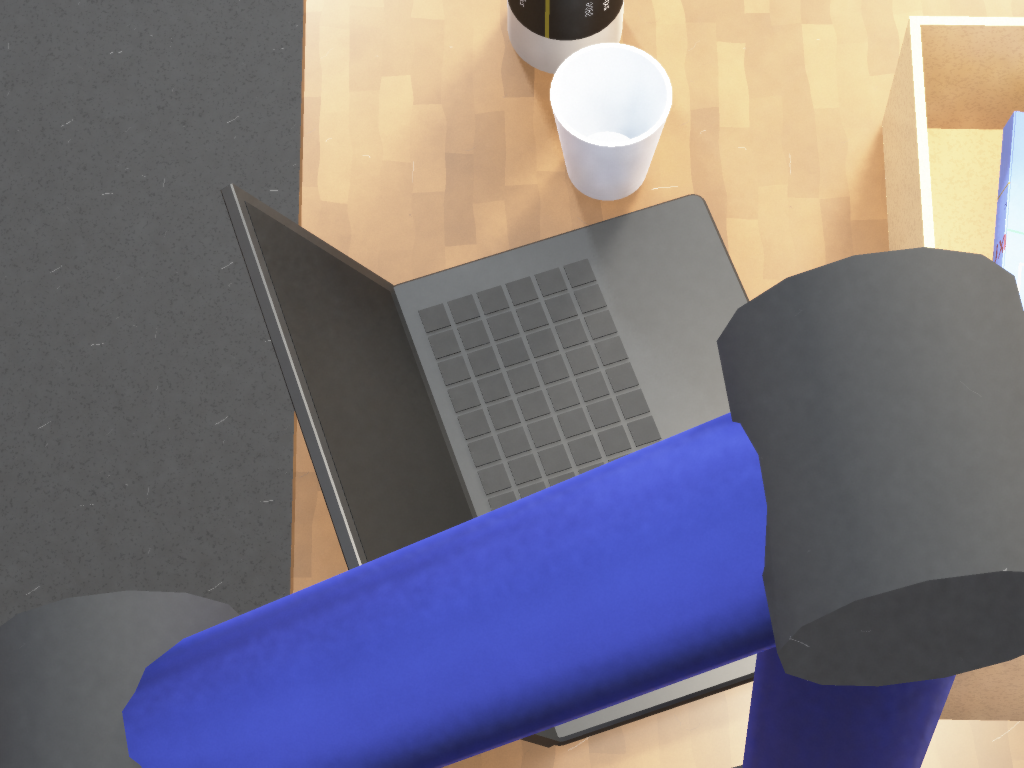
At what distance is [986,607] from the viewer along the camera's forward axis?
65.3cm

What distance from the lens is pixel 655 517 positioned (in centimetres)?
68.8

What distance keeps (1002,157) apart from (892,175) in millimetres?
69

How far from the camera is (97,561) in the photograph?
2.065 meters

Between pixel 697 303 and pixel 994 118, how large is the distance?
0.767ft

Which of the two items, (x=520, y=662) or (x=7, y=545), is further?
(x=7, y=545)

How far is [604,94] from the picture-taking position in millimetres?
1453

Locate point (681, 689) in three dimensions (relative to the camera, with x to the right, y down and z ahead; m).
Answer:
(0.097, 0.174, 1.314)

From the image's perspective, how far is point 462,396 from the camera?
1.394m

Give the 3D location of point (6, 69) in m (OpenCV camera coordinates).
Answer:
(-0.503, -0.313, 2.291)

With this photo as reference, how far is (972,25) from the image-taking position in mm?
1379

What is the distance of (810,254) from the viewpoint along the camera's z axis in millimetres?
1449

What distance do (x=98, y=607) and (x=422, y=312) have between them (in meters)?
0.642

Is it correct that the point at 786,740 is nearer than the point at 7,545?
Yes

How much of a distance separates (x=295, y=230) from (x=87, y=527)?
2.733ft

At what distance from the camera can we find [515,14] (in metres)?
1.477

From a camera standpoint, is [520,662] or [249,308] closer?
[520,662]
